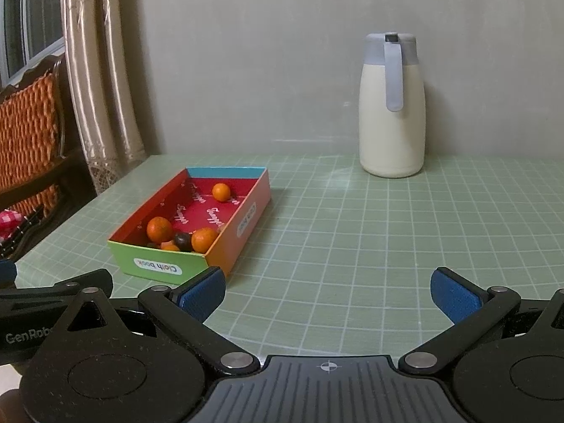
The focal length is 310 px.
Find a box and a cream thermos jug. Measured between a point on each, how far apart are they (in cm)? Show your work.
Box: pixel (185, 200), depth ≈ 52.5 cm
Cream thermos jug: pixel (391, 130), depth ≈ 52.7 cm
Offset across the image ≈ 38.4 cm
Depth offset = 52.7 - 52.5 = 0.2 cm
Distance = sqrt(offset across the image^2 + depth offset^2) = sqrt(38.4^2 + 0.2^2) = 38.4 cm
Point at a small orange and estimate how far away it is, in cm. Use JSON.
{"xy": [160, 230], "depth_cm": 40.7}
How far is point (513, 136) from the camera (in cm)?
62.2
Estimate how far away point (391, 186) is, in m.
0.550
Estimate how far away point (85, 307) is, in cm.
6.5
